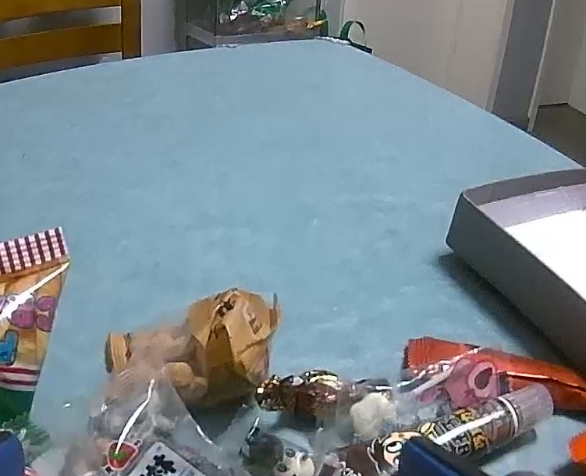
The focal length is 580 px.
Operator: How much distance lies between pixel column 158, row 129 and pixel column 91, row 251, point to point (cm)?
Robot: They're about 17.4 centimeters apart.
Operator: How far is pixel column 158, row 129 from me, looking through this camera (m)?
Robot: Looks like 0.464 meters.
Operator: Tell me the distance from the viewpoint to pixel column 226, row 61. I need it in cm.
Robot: Maybe 62.6 centimeters.
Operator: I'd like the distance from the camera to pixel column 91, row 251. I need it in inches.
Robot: It's about 12.6 inches away.
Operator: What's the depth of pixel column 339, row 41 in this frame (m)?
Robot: 0.750 meters.
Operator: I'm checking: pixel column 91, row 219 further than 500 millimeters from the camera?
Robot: No.
